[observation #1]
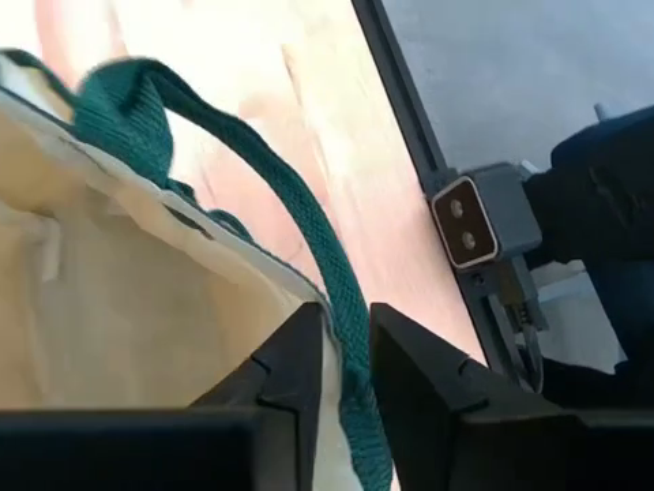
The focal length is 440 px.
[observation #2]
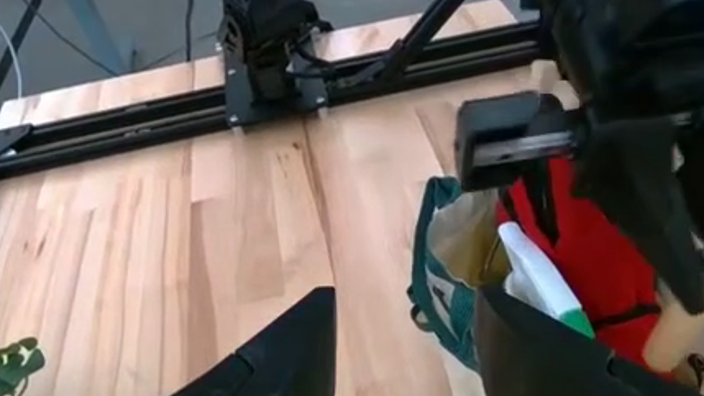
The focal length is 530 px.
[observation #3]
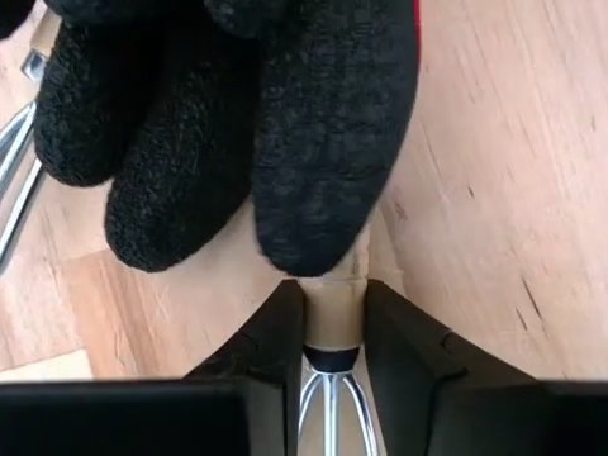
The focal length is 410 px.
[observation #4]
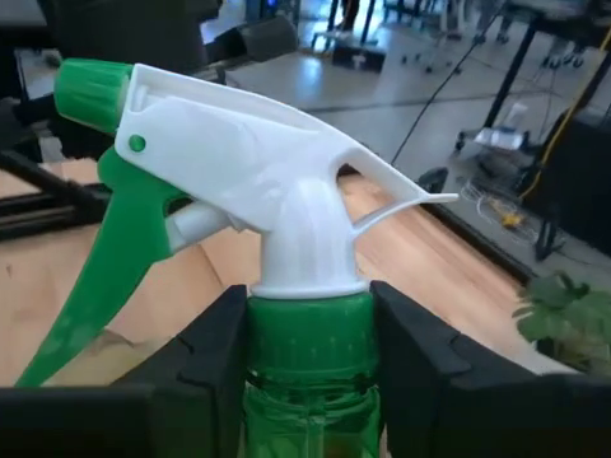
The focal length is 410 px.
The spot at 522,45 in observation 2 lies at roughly 0.709 metres from the camera.
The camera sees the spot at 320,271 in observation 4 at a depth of 0.086 metres.
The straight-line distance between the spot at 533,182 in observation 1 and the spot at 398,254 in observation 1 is 0.483 metres.
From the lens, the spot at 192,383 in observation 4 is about 0.057 metres away.
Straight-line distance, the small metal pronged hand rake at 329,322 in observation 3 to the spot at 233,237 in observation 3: 0.033 metres.
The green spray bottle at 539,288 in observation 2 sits 0.282 metres from the camera.
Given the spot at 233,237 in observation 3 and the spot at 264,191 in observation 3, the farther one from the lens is the spot at 233,237 in observation 3.
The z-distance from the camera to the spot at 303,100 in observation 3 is 0.065 metres.
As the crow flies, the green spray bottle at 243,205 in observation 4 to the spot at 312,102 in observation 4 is 3.532 metres.
